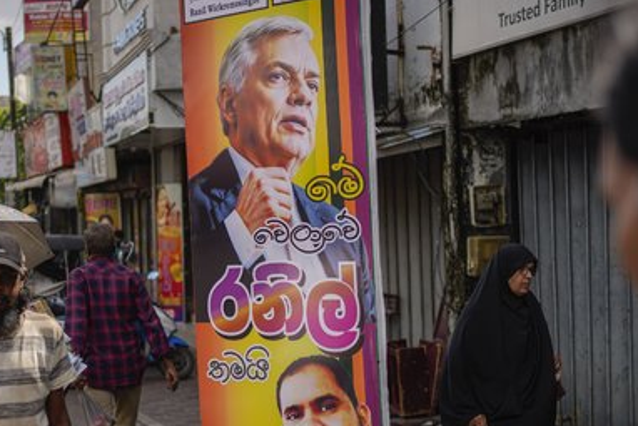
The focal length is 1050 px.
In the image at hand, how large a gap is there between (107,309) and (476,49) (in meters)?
3.74

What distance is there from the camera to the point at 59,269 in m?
16.7

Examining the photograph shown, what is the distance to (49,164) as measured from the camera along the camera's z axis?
26226mm

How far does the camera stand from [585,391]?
27.0 ft

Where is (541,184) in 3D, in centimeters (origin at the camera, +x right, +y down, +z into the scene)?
(180, -23, 852)

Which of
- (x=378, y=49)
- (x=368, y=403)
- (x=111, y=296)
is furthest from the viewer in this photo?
(x=378, y=49)

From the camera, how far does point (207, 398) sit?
5.08 m

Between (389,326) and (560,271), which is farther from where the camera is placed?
(389,326)

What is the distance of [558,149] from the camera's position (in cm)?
830

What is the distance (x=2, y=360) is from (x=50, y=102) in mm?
21205

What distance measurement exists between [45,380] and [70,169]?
21.9 meters

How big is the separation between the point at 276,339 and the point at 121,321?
2573mm

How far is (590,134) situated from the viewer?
25.9 feet

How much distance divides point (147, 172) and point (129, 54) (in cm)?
504

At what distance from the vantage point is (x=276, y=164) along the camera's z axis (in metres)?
4.81

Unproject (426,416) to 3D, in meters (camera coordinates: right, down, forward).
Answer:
(0.99, 1.87, 9.62)

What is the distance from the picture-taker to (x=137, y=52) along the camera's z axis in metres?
16.2

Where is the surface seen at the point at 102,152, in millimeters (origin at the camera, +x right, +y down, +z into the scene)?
(-4078, -1130, 19944)

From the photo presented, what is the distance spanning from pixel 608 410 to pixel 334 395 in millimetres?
3913

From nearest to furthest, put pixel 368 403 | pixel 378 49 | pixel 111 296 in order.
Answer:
pixel 368 403 → pixel 111 296 → pixel 378 49

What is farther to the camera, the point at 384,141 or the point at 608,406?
the point at 384,141

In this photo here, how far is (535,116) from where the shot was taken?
8047 mm
